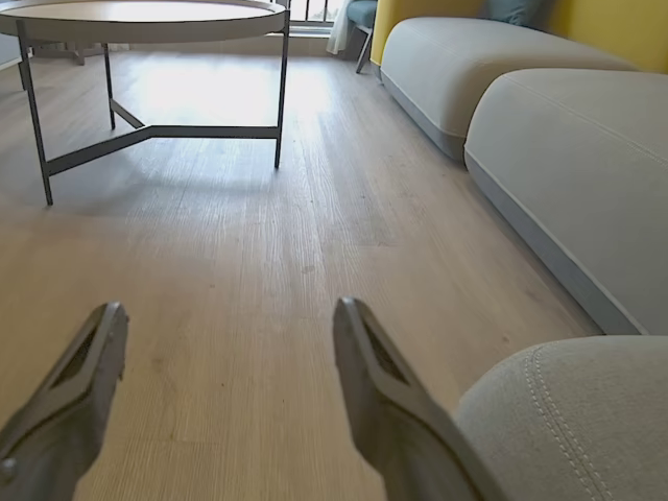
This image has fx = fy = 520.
how far apart the point at (450,269) and the point at (135,165)
(Unit: centimetres) Return JSON. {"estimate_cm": 96}
Tell which is farther away: the point at (70,111) or the point at (246,452). Return JSON. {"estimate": "point at (70,111)"}
How far away from the viewer does the point at (397,135) sit? (Unit: centimetres) Return JSON. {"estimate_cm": 193}
